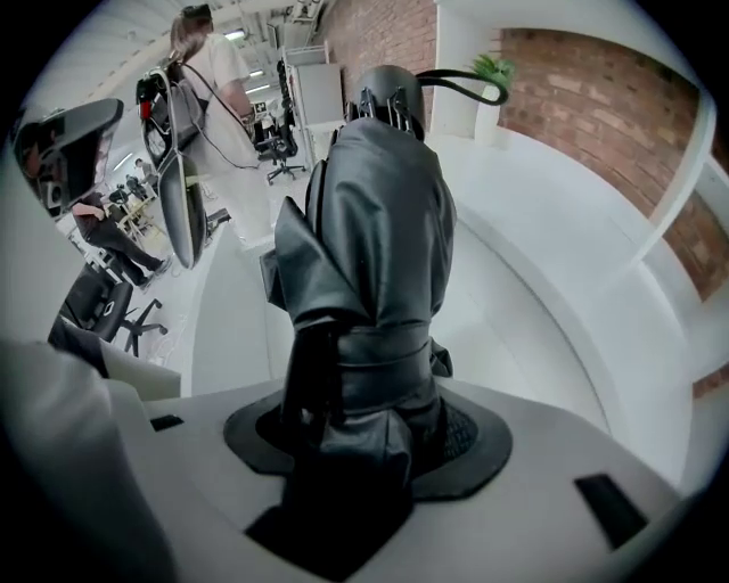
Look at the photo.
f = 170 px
If I'm looking through this camera, how far away is the umbrella at pixel (376, 240)? 2.8 inches
between the point at (377, 321) and the point at (461, 328) which is further from camera the point at (461, 328)
Ranking the point at (486, 383) and the point at (300, 245) by distance from the camera, which comes out farther? the point at (486, 383)
In terms of depth, which comes first from the camera: the point at (388, 182) or the point at (301, 146)? the point at (388, 182)
If you stretched a string from the umbrella at pixel (376, 240) straight to the point at (300, 245), how long would it be? 1.3 inches
1 inch: is the point at (337, 309) farther than that from the camera? Yes or no? yes
